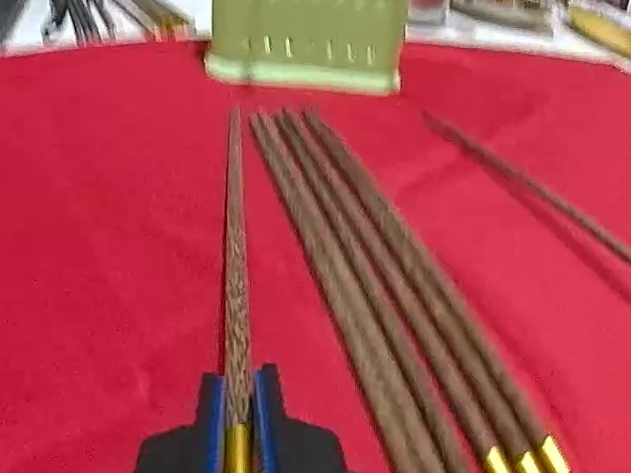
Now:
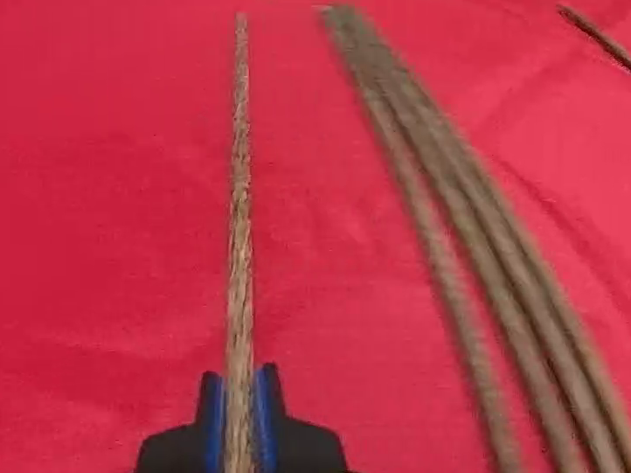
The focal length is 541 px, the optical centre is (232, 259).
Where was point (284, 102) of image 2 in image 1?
[231, 183]
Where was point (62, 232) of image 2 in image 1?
[55, 264]
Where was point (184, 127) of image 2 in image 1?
[153, 196]
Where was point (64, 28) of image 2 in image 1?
[54, 112]
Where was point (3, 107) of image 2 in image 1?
[4, 168]
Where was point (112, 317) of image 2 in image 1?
[94, 325]
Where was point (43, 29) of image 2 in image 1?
[36, 111]
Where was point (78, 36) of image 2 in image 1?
[66, 120]
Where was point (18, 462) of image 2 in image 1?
[15, 424]
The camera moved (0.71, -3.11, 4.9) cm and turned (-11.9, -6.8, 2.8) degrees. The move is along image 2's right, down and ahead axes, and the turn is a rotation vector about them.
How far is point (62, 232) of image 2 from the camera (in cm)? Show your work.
Same point in image 1: (55, 264)
Lens distortion: too large to triangulate
Estimated depth ≈ 16.8 cm
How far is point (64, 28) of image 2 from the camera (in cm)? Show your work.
Same point in image 1: (54, 112)
Lens distortion: too large to triangulate
Estimated depth ≈ 24.6 cm
